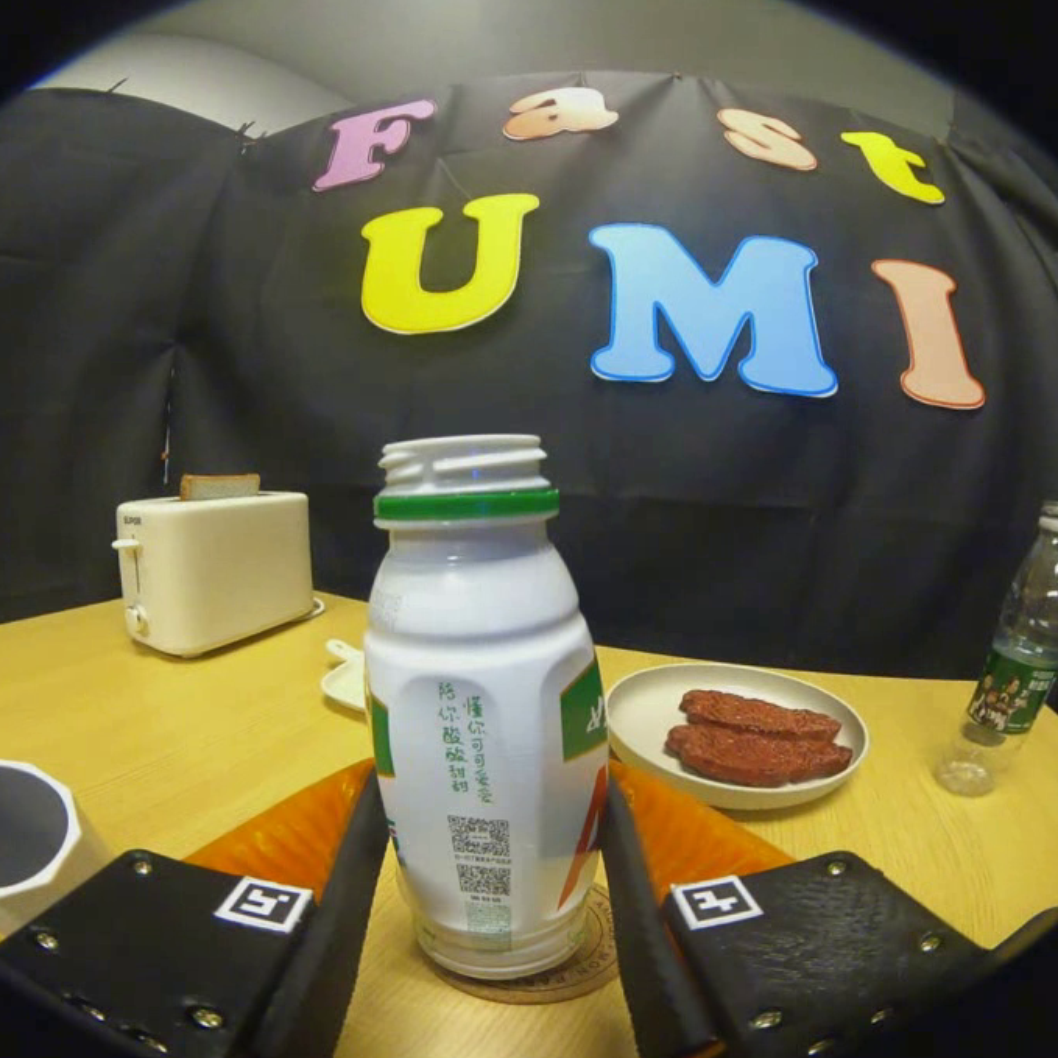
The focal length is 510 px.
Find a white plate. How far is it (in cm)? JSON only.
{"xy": [641, 709], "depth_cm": 35.4}
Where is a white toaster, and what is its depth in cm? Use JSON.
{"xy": [212, 569], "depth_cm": 45.9}
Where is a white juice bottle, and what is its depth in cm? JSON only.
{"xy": [485, 717], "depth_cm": 8.7}
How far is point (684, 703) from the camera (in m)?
0.336
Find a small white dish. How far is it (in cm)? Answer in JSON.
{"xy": [345, 678], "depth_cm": 41.0}
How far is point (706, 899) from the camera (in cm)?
6.0
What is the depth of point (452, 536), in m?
0.089
